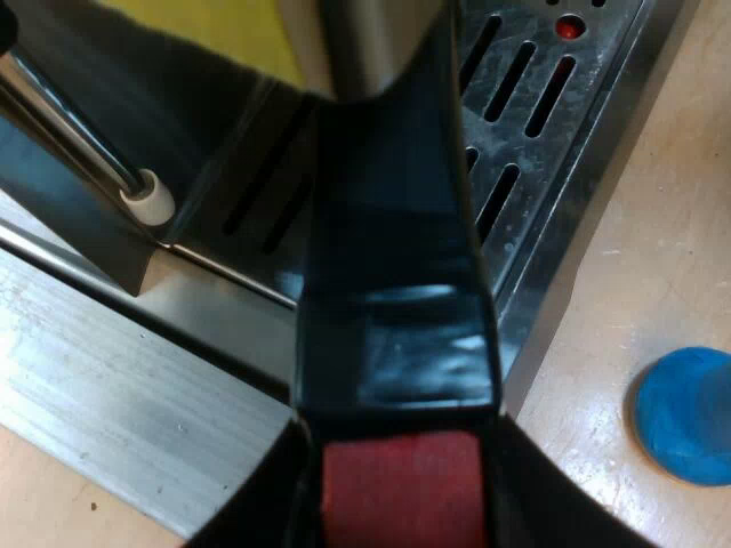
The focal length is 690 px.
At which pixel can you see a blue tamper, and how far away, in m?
(684,416), 0.246 m

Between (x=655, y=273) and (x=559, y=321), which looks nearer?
(x=559, y=321)

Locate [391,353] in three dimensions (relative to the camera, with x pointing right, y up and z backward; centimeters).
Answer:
(0.2, -0.8, -8.7)

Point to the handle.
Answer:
[393, 264]

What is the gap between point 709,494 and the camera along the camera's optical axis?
255 mm

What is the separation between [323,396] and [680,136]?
27.2 centimetres

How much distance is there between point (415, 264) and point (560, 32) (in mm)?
204

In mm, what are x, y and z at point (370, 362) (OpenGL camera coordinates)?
(0, -9, -87)

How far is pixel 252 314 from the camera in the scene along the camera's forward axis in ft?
0.768

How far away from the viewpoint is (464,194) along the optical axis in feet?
0.316

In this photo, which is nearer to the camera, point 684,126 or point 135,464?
point 135,464

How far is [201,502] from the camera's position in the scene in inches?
8.59

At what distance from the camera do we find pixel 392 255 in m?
0.092

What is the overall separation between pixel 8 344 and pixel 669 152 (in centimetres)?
27.3

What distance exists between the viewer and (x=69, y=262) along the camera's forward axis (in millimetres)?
248

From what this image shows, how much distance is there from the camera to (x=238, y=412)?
0.226 metres

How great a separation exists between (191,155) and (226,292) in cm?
4.9

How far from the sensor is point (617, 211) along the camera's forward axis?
0.295 m

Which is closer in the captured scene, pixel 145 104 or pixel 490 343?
pixel 490 343

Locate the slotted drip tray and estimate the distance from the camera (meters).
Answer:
[538,103], 0.250 meters
